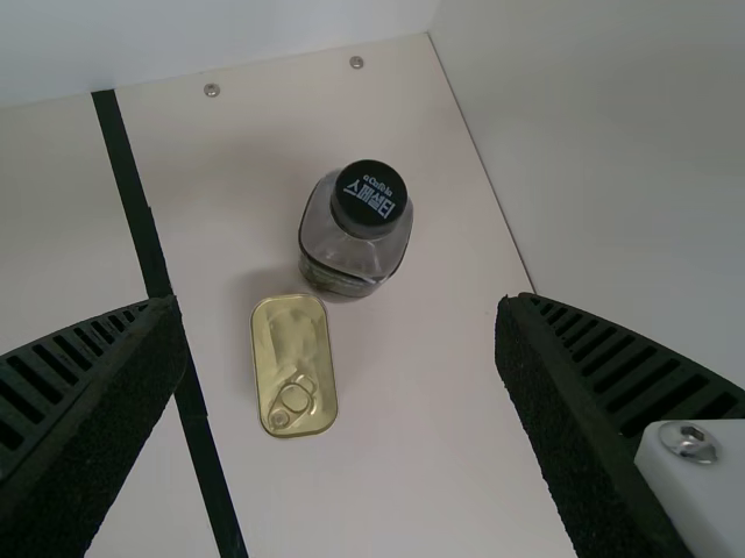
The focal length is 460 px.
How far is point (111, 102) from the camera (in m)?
0.393
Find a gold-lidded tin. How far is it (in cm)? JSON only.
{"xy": [296, 386], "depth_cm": 32.4}
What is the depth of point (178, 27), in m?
0.361
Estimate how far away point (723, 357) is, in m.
0.269
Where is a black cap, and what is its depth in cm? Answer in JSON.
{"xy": [368, 198], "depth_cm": 23.8}
